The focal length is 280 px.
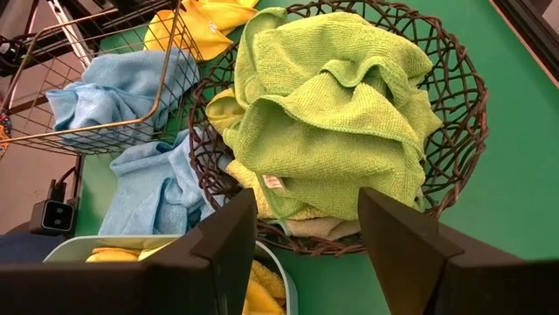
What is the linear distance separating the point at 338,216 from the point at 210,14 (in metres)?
0.445

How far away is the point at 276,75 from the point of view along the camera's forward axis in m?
0.238

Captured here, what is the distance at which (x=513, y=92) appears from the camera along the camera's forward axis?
0.373 metres

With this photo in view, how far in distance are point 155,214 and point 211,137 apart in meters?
0.134

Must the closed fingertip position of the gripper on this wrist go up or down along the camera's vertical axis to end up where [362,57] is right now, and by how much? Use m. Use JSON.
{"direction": "up", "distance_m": 0.101}

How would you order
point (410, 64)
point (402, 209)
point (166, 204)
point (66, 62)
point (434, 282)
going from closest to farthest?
1. point (434, 282)
2. point (402, 209)
3. point (410, 64)
4. point (166, 204)
5. point (66, 62)

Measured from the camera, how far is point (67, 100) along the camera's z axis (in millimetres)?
422

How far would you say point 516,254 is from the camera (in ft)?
1.003

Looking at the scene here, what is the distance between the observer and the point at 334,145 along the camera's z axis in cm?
21.5

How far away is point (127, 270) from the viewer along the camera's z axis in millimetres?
34

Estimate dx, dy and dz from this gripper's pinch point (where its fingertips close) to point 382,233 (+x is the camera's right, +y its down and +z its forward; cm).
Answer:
(2.1, 0.4, -2.4)

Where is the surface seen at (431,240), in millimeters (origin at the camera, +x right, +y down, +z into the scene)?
(35, 19, 65)

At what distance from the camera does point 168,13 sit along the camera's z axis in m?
0.506

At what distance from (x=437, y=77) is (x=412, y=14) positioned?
0.079 meters

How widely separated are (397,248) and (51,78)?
2.716 feet

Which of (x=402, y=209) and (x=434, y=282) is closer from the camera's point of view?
(x=434, y=282)

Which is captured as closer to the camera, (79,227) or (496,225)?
(496,225)

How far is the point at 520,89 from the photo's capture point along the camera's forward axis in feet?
1.223

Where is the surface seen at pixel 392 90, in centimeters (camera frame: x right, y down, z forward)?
(8.4, -4.9, 20.7)

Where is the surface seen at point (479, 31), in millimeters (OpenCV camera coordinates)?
(302, -190, 419)

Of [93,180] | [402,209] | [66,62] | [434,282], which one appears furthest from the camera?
[66,62]

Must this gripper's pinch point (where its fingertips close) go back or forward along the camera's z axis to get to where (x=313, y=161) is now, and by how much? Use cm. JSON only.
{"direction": "forward", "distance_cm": 11.1}

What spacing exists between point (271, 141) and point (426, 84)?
22.6cm

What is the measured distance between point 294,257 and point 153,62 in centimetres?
37.3

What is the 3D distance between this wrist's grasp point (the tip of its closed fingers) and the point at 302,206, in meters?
0.175

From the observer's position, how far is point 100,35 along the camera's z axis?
2.058 ft

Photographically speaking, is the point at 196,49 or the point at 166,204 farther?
the point at 196,49
